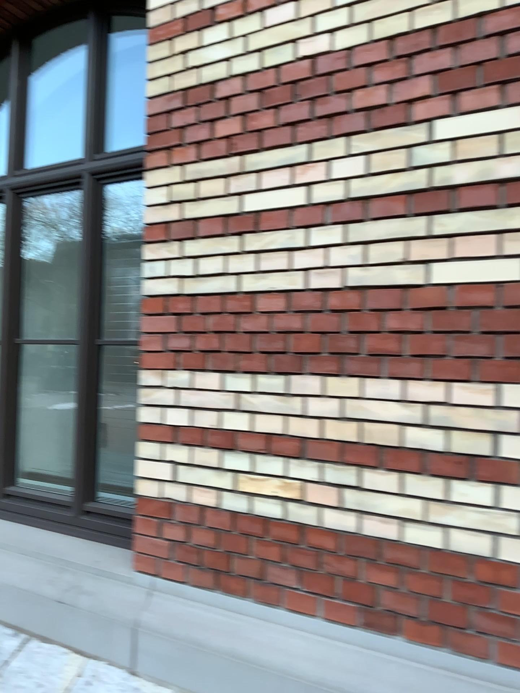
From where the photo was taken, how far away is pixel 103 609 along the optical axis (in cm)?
214

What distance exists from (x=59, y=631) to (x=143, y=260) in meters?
1.50

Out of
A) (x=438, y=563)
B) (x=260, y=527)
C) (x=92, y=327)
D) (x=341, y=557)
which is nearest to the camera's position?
(x=438, y=563)

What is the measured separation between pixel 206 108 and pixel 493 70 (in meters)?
0.99

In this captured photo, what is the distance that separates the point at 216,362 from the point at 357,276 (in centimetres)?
59

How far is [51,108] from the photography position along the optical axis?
314cm

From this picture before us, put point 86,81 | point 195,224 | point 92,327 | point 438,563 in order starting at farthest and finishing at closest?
point 86,81, point 92,327, point 195,224, point 438,563

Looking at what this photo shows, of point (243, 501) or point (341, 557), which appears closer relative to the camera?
point (341, 557)

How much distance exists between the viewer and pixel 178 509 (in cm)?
211

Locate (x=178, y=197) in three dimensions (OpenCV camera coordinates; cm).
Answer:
(-30, -54, 218)

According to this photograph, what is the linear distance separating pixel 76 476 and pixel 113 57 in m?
2.05

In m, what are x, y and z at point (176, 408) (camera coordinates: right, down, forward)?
(-0.31, 0.26, 2.13)

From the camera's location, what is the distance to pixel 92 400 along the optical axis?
8.75 feet

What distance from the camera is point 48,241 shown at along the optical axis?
2.76 metres

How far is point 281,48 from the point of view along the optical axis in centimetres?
194

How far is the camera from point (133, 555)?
2211 mm

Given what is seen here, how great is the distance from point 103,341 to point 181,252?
825mm

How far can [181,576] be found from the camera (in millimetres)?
2072

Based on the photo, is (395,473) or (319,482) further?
(319,482)

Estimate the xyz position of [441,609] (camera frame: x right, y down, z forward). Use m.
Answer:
(0.52, 0.77, 1.64)

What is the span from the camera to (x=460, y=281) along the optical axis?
64.9 inches

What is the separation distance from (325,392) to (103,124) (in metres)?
1.84

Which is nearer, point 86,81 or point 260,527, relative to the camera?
point 260,527
